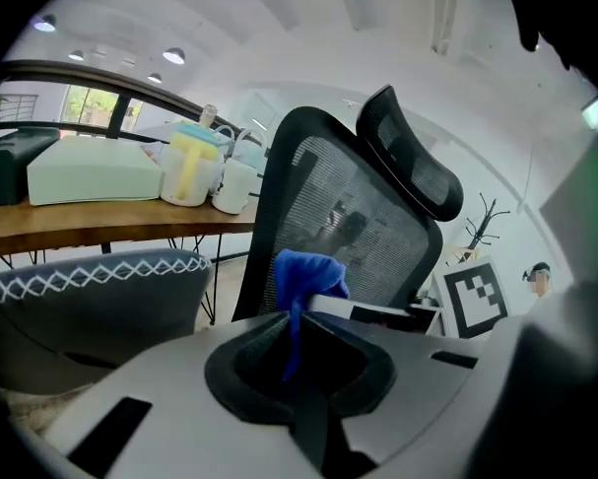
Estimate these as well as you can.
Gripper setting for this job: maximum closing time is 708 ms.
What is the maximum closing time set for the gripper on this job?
708 ms
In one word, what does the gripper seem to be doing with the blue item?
Holding
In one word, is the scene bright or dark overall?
Bright
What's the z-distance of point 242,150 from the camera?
30.3 cm.
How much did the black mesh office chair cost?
The photo can't tell me what the chair cost.
